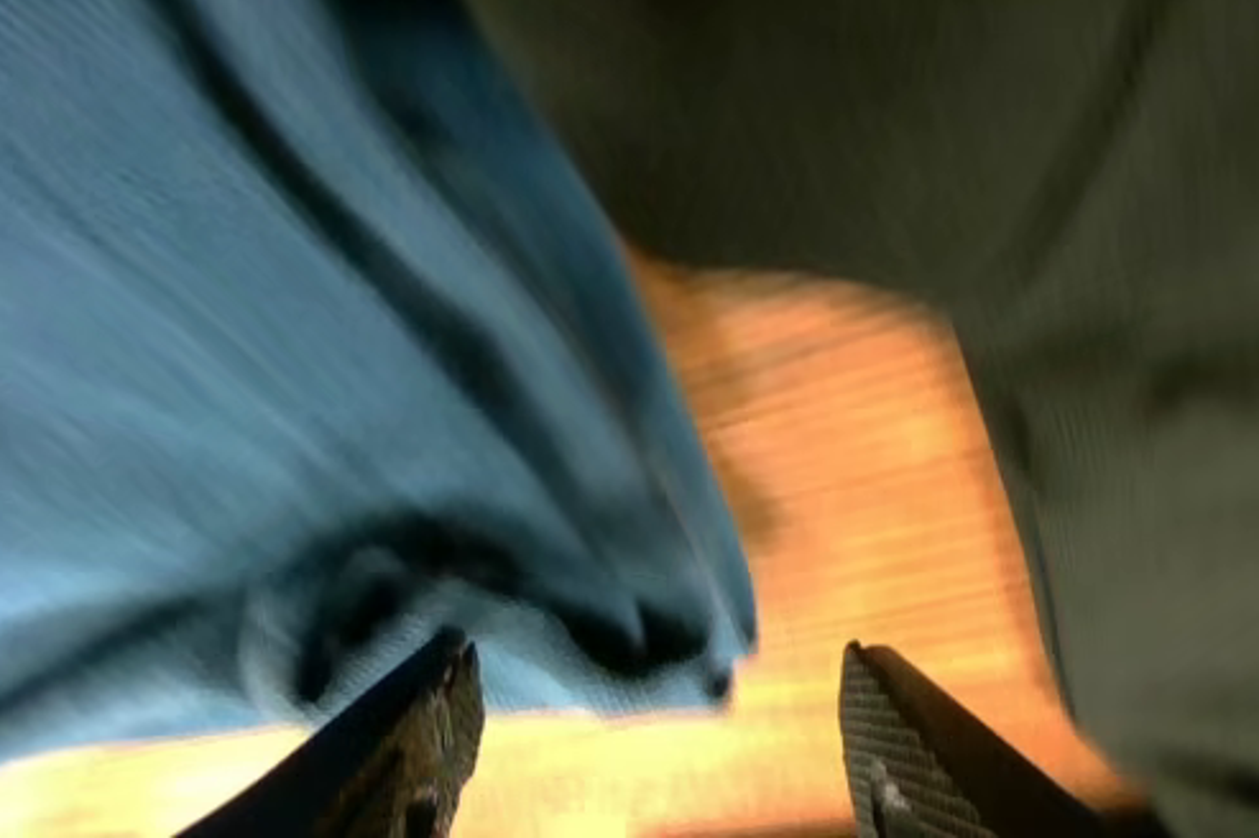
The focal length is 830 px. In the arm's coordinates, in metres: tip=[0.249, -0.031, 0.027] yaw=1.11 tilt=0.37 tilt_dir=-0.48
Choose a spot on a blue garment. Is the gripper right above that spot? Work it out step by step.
Blue garment: at (271, 430)
Spot straight below the gripper: (661, 450)
Error right in the image ≈ -0.056 m
Error up in the image ≈ 0.000 m
Image right, in the arm's axes = (cos(yaw), sin(yaw)) = (cos(1.11), sin(1.11)) = (0.445, 0.896)
Image up, in the arm's axes = (-sin(yaw), cos(yaw)) = (-0.896, 0.445)
Move = error right · image right + error up · image up = -0.056 · (0.445, 0.896) + 0.000 · (-0.896, 0.445) = (-0.025, -0.050) m
Goal = tip + move = (0.249, -0.031) + (-0.025, -0.050) = (0.224, -0.081) m
Length of the move = √((-0.025)² + (-0.050)²) = 0.056 m
Lined up (within 0.02 m)? 0.056 ≥ 0.02, so no
